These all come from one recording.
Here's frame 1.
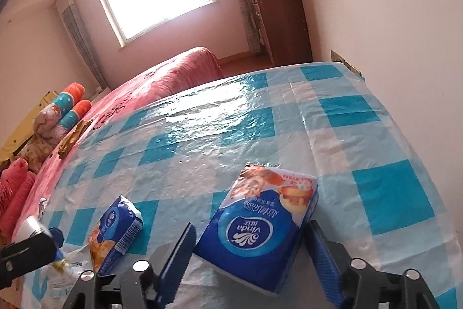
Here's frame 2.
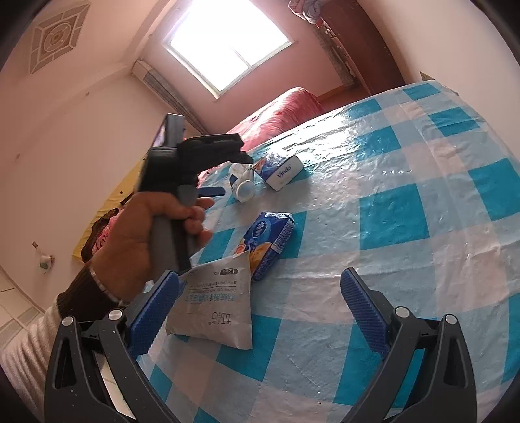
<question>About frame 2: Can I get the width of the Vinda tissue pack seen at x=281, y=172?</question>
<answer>about 50 mm</answer>
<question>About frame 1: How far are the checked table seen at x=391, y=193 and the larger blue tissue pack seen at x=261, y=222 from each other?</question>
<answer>about 100 mm</answer>
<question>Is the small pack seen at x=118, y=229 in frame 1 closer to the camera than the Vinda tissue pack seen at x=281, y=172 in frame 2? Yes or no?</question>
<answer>yes</answer>
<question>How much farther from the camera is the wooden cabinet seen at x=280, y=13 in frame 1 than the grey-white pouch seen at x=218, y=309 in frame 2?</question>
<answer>887 mm</answer>
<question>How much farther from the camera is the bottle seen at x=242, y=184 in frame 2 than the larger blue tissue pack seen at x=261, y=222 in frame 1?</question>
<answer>174 mm</answer>
